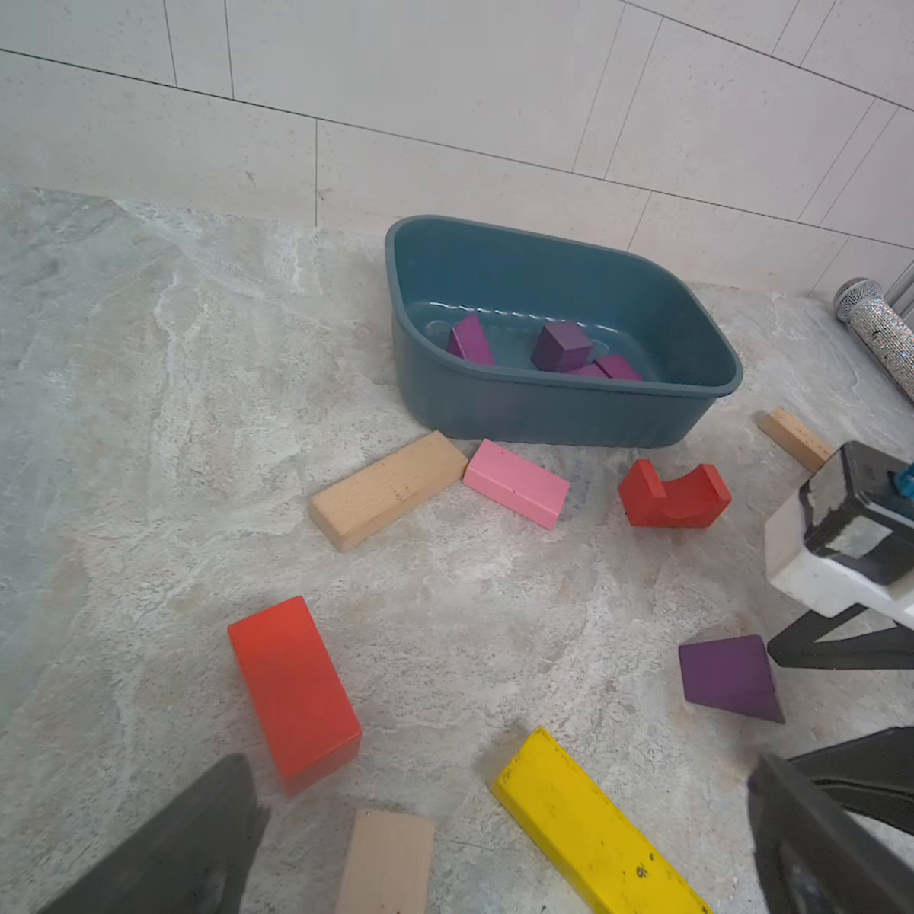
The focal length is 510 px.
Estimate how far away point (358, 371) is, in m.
0.343
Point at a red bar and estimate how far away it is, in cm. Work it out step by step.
Location: (298, 696)
Opposite edges: (260, 613), (328, 773)
Span in the image = sqrt((328 - 260)^2 + (773 - 613)^2) = 174 px
True span: about 6.5 cm
Distance from the camera = focal length * true span / span in the image = 510 * 6.5 / 174 = 19.1 cm
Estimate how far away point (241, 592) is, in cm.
23.2
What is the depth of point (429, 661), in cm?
23.9
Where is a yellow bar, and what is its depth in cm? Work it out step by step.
Location: (608, 861)
Opposite edges: (565, 875), (627, 818)
Span in the image = sqrt((627 - 565)^2 + (875 - 818)^2) = 84 px
True span: about 3.1 cm
Distance from the camera = focal length * true span / span in the image = 510 * 3.1 / 84 = 18.8 cm
